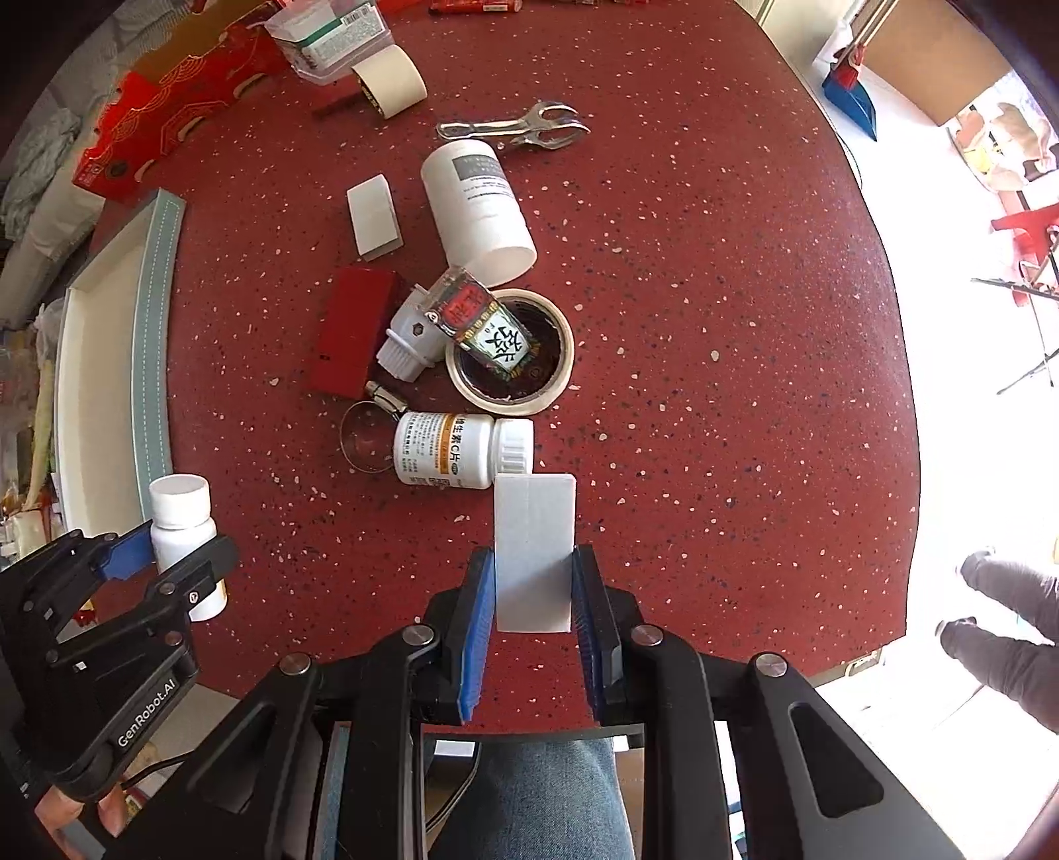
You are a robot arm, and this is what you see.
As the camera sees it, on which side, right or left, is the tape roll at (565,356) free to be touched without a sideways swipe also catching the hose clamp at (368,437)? Right.
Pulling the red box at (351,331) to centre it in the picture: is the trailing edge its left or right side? Left.
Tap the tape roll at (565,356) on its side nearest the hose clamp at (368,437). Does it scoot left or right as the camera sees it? Right.
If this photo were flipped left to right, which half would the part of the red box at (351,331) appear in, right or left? Right.
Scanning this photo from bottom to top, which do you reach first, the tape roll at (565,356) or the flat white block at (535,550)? The flat white block.
